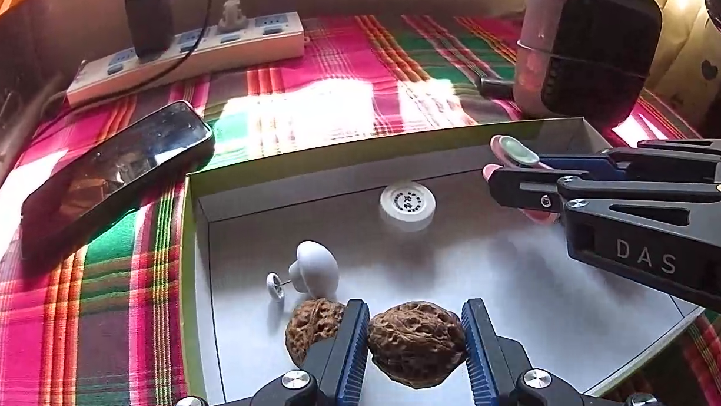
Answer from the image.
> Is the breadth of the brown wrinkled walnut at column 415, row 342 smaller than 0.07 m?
yes
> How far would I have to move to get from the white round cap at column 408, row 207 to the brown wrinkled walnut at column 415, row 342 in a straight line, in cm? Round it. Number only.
8
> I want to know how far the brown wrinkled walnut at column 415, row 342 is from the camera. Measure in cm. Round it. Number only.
10
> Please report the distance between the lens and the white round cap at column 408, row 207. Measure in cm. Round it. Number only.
17
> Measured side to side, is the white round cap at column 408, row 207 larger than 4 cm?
no
